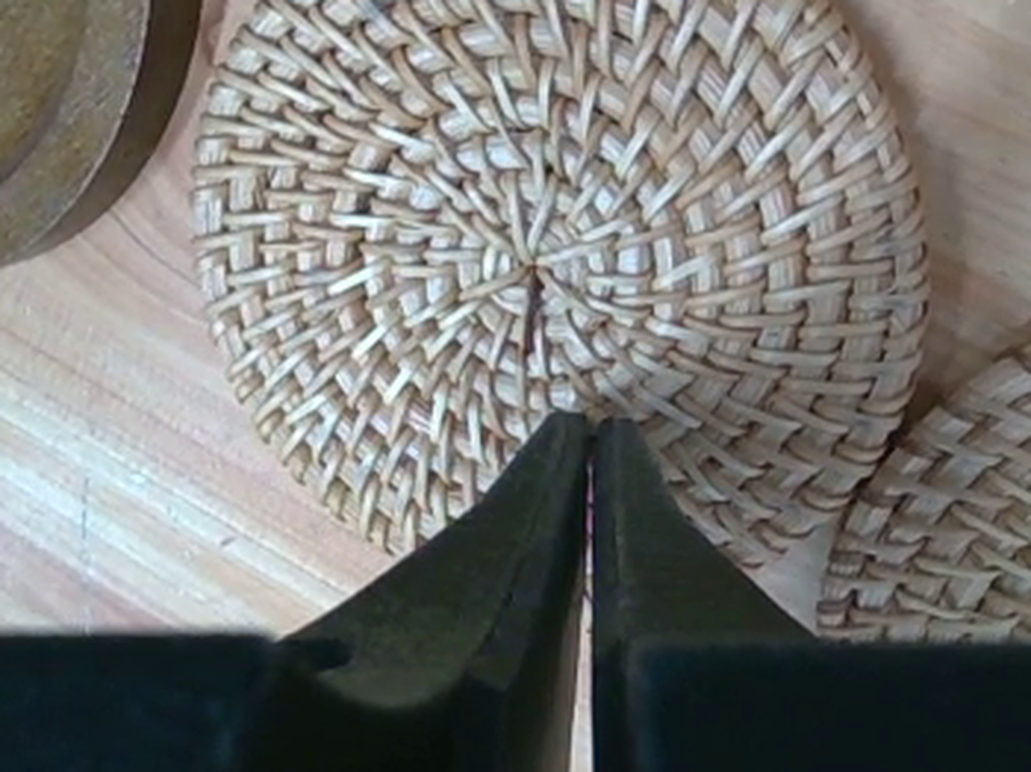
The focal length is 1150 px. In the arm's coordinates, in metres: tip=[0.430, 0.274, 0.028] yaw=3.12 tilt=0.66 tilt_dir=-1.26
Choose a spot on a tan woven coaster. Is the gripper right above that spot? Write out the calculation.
Tan woven coaster: pixel (546, 142)
Going straight down, the gripper lands at: (592, 443)
Offset right in the picture ≈ -0.006 m
Offset up in the picture ≈ 0.039 m
Picture right, in the arm's axes = (cos(yaw), sin(yaw)) = (cos(3.12), sin(3.12)) = (-1.000, 0.022)
Picture up, in the arm's axes = (-sin(yaw), cos(yaw)) = (-0.022, -1.000)
Move = offset right × picture right + offset up × picture up = -0.006 × (-1.000, 0.022) + 0.039 × (-0.022, -1.000) = (0.005, -0.039) m
Goal = tip + move = (0.430, 0.274) + (0.005, -0.039) = (0.435, 0.235) m
Distance to move = √(0.005² + (-0.039)²) = 0.039 m
Lined up (within 0.02 m)? 0.039 ≥ 0.02, so no
